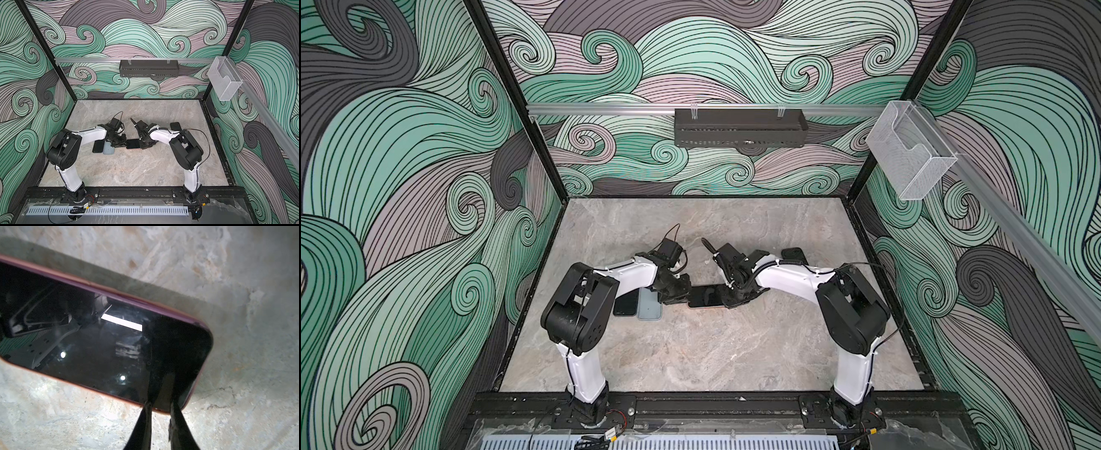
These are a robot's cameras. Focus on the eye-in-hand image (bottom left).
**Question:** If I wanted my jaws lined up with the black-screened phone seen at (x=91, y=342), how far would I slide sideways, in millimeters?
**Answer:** Left by 44 millimeters.

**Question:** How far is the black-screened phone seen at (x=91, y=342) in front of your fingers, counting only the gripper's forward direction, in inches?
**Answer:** 0.5 inches.

